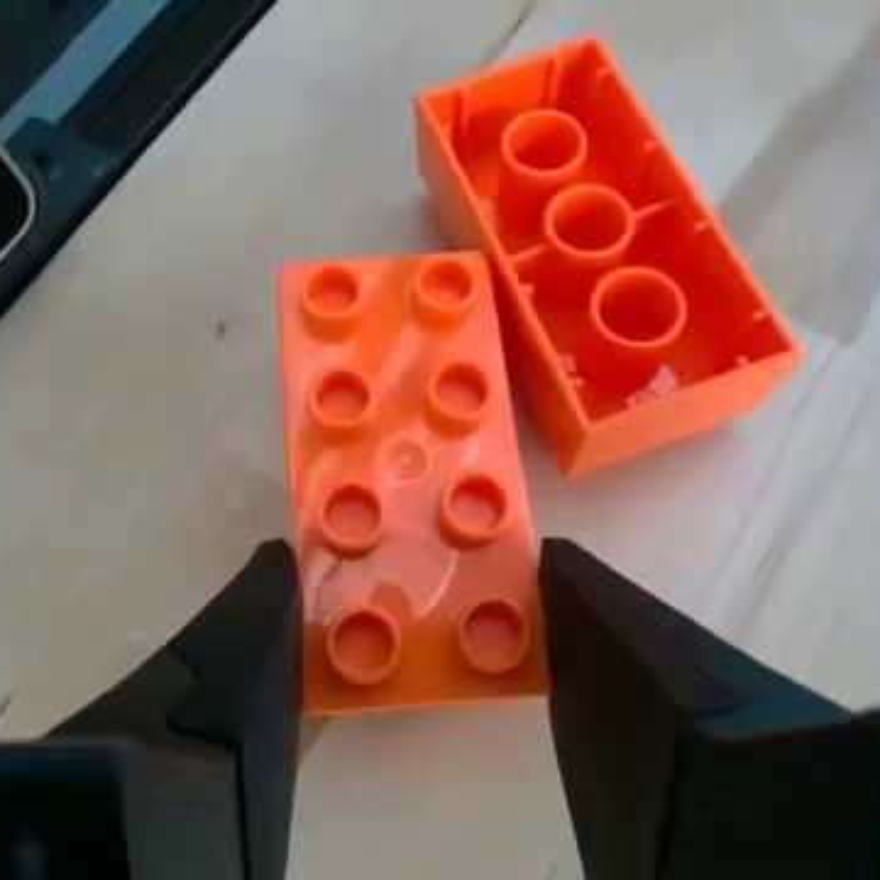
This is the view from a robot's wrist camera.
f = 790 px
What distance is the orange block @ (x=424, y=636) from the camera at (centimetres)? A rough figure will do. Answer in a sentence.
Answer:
The orange block @ (x=424, y=636) has a depth from the camera of 10 centimetres.
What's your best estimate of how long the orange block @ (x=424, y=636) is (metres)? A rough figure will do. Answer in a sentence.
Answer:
The real-world length of the orange block @ (x=424, y=636) comes to approximately 0.06 metres.
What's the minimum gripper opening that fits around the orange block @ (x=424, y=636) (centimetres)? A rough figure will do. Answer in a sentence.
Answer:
In reality, the orange block @ (x=424, y=636) is 3 centimetres wide.
